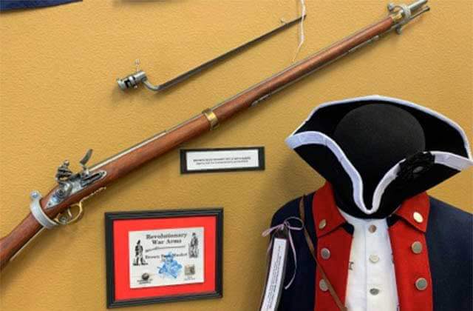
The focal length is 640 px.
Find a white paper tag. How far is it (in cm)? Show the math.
Location: (222, 160)
Edges: (181, 161), (263, 158)
Apparent size = √((263 − 181)² + (161 − 158)²) = 82 px
Actual size ≈ 20.6 cm
Distance = focal length × actual size ÷ apparent size = 640 × 20.6 ÷ 82 = 160.8 cm
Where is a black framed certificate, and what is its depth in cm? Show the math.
Location: (162, 256)
Edges: (108, 265), (220, 246)
Apparent size = √((220 − 108)² + (265 − 246)²) = 114 px
Actual size ≈ 28.4 cm
Distance = focal length × actual size ÷ apparent size = 640 × 28.4 ÷ 114 = 159.4 cm
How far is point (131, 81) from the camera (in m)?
1.499
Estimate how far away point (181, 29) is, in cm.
154.6
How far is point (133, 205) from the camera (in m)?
1.564
